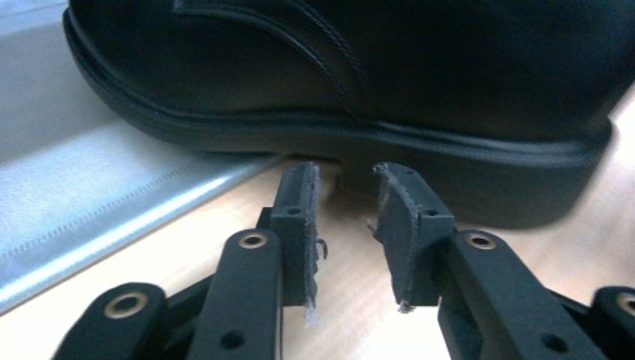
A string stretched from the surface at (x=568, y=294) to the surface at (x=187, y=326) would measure 6.9 in.
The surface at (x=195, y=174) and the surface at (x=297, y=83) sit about 3.4 in from each other.
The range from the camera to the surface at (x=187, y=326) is 2.5 in.
